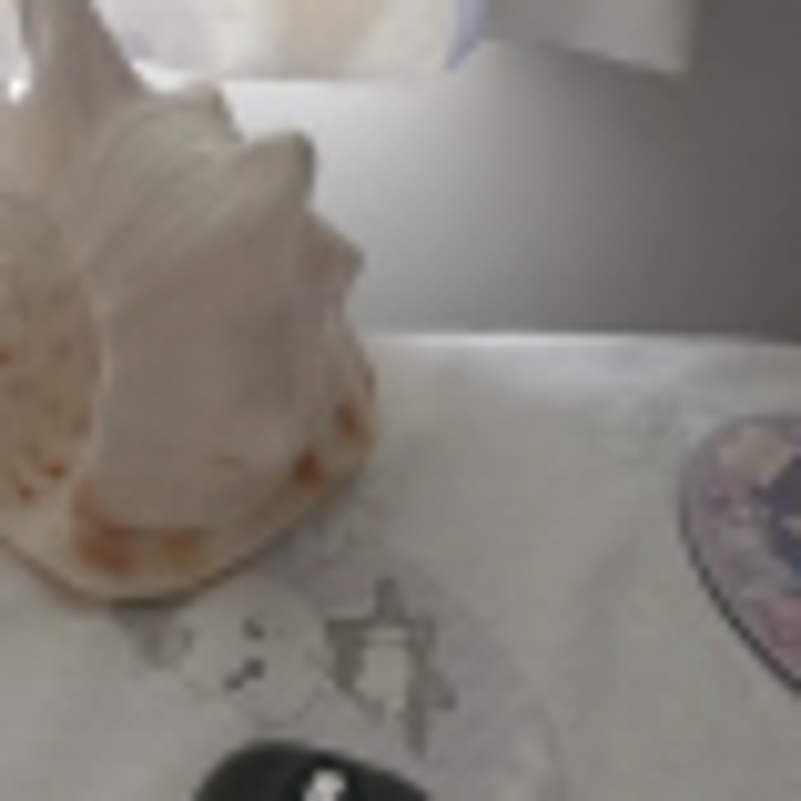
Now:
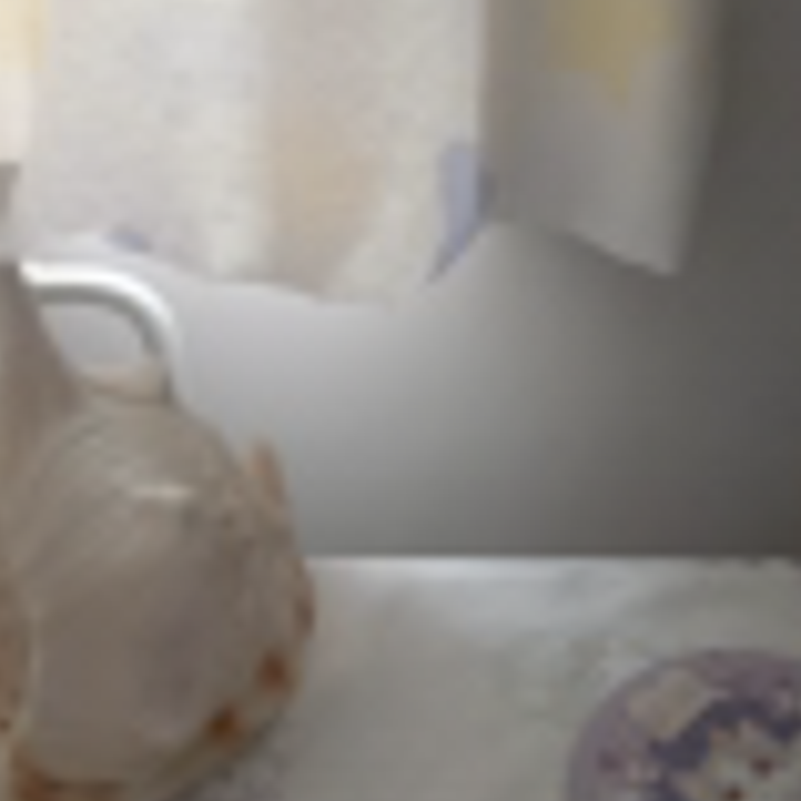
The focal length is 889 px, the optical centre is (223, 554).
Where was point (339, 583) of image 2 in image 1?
[391, 353]
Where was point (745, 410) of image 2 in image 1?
[747, 230]
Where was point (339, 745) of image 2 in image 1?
[435, 492]
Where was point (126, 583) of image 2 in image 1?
[223, 250]
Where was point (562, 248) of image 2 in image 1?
[562, 59]
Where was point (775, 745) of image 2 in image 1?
out of view
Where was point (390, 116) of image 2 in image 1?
out of view
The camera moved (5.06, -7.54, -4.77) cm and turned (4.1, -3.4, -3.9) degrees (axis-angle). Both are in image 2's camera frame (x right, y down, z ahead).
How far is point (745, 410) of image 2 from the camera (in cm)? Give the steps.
Match in image 1: (747, 230)
Lens distortion: too large to triangulate
Depth ≈ 64.9 cm
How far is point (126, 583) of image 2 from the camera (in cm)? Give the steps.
Match in image 1: (223, 250)
Lens distortion: too large to triangulate
Depth ≈ 28.8 cm
